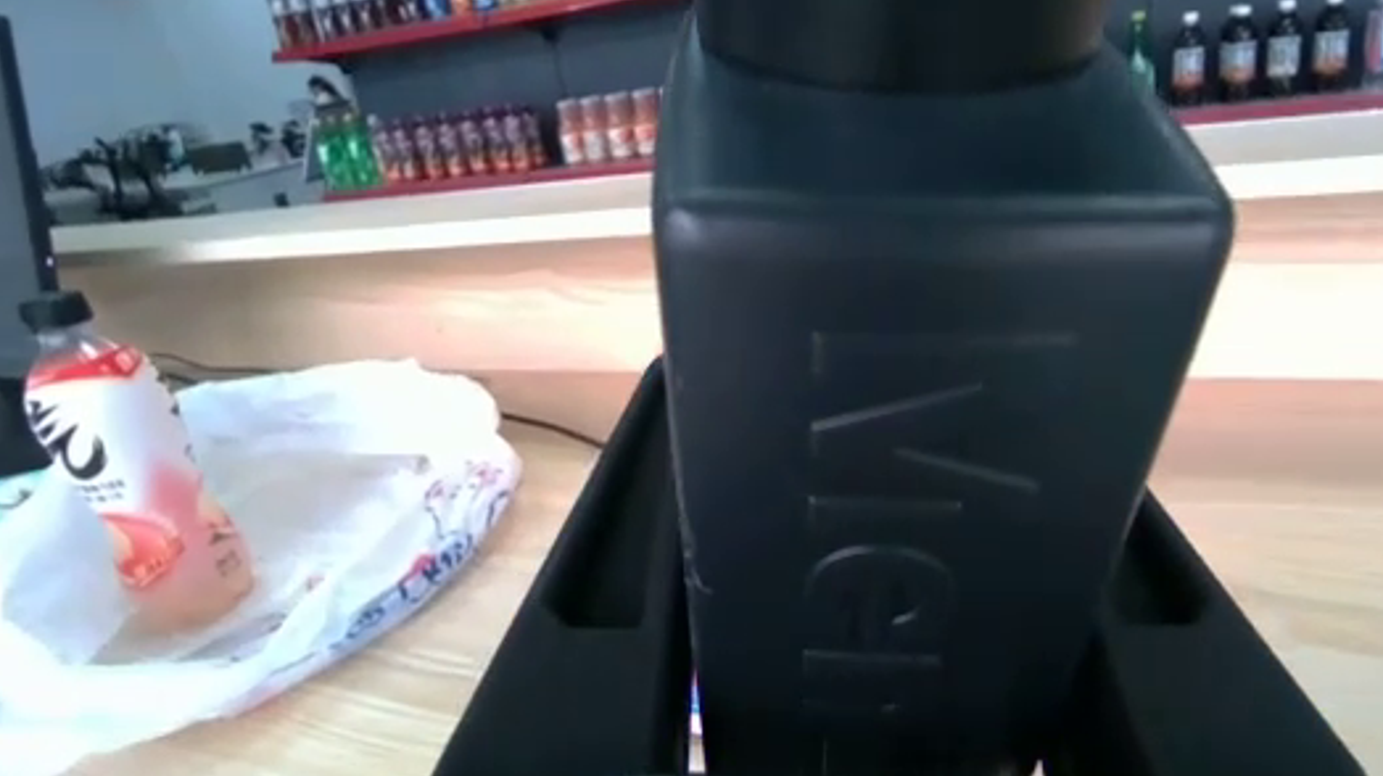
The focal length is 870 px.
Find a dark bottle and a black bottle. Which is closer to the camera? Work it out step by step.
Dark bottle: at (938, 294), depth ~ 5.3 cm
Black bottle: at (1284, 46), depth ~ 169.4 cm
Comparison: 5.3 < 169.4
Closer: dark bottle
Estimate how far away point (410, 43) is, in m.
2.43
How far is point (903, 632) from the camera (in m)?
0.07
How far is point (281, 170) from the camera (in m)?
3.78
